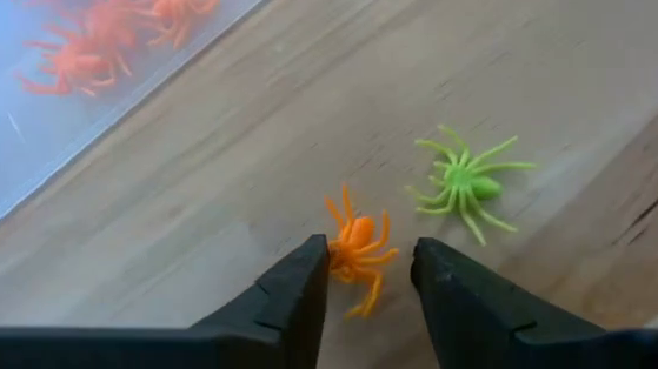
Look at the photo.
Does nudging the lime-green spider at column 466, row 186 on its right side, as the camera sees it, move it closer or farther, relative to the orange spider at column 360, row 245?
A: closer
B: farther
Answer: A
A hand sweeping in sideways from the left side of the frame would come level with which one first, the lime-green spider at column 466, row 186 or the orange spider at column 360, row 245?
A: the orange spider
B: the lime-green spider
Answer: A
